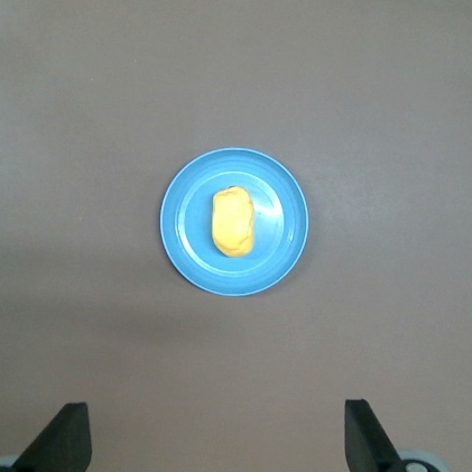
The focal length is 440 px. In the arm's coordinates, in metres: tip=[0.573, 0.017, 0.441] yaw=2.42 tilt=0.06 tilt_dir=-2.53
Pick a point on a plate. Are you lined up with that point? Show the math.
Plate: at (214, 271)
Going straight down, the gripper lands at: (230, 276)
Offset right in the image ≈ -0.022 m
Offset up in the image ≈ 0.007 m
Image right, in the arm's axes = (cos(yaw), sin(yaw)) = (cos(2.42), sin(2.42)) = (-0.751, 0.661)
Image up, in the arm's axes = (-sin(yaw), cos(yaw)) = (-0.661, -0.751)
Move = offset right × image right + offset up × image up = -0.022 × (-0.751, 0.661) + 0.007 × (-0.661, -0.751) = (0.012, -0.020) m
New position = tip + move = (0.573, 0.017) + (0.012, -0.020) = (0.585, -0.003) m
Distance to move = √(0.012² + (-0.020)²) = 0.023 m
Lined up (within 0.02 m)? 0.023 ≥ 0.02, so no
